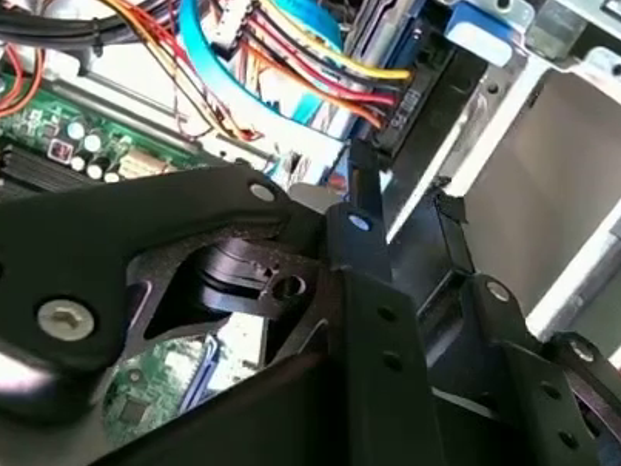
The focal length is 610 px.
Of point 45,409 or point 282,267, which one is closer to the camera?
point 45,409

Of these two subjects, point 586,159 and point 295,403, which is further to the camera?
point 586,159

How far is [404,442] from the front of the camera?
70mm

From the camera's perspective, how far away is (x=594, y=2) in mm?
141

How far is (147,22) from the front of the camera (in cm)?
24.7

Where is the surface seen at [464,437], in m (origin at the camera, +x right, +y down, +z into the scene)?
(0.022, 0.029, 0.085)

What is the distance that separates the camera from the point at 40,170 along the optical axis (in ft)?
1.091

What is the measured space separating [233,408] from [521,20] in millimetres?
127

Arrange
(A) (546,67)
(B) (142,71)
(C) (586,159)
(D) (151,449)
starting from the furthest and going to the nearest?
(B) (142,71)
(C) (586,159)
(A) (546,67)
(D) (151,449)

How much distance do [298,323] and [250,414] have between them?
0.040 m

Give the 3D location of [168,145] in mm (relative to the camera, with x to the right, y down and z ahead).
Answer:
(-76, -47, 334)

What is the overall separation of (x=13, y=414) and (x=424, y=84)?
0.128m

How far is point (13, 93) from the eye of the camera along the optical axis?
303 mm

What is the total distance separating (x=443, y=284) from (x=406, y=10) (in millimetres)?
82

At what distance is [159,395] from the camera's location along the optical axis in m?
0.415

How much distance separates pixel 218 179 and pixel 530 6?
0.097 m

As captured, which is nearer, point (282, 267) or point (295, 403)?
point (295, 403)

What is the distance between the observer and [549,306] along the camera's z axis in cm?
18.3

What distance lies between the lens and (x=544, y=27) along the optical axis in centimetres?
16.0

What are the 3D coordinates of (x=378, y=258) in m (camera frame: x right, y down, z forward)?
(0.013, 0.005, 0.113)

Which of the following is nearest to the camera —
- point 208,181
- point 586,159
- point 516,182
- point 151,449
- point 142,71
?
point 151,449

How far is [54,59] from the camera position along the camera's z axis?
31.6 centimetres

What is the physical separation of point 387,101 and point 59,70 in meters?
0.222
